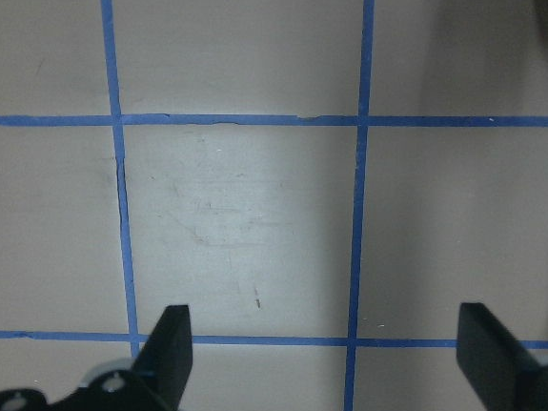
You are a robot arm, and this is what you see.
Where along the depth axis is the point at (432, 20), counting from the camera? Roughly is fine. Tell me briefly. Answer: The point at (432, 20) is at a depth of 400mm.
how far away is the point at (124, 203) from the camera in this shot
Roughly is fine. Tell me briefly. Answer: From where the picture was taken, the point at (124, 203) is about 460mm away.
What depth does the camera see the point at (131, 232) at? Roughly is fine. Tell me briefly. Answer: Relative to the camera, the point at (131, 232) sits at a depth of 467mm.
